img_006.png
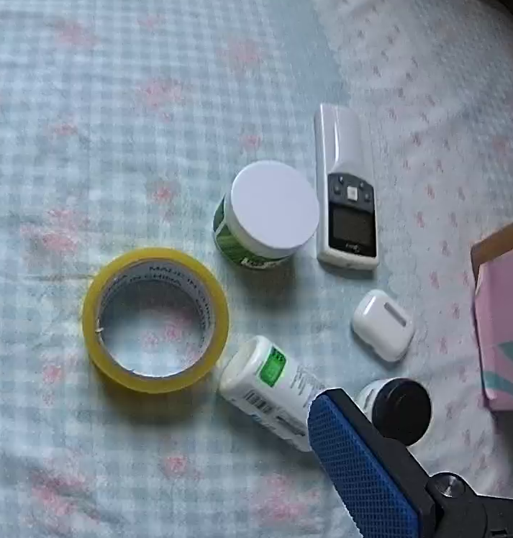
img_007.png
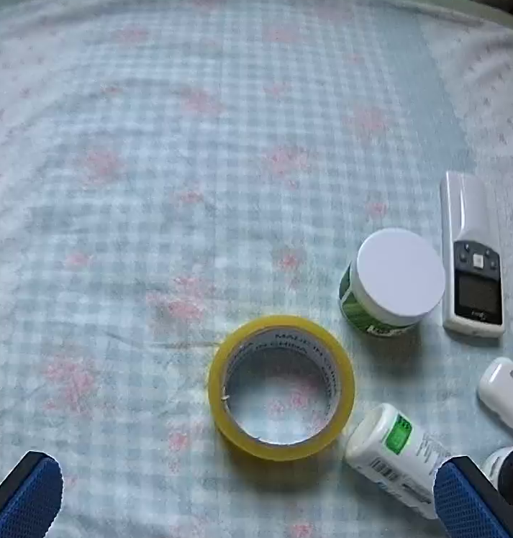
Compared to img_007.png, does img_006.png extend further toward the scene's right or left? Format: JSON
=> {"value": "right"}
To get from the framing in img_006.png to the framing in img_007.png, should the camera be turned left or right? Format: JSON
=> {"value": "left"}
